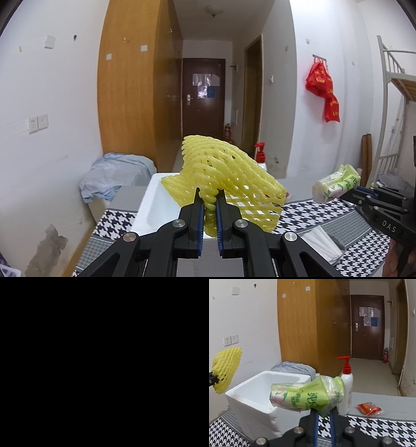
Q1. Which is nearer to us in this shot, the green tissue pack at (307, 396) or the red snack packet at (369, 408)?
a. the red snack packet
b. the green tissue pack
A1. b

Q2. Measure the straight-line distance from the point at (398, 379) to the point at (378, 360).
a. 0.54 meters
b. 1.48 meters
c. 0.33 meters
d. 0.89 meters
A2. b

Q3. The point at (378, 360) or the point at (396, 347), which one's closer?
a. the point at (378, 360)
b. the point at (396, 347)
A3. b

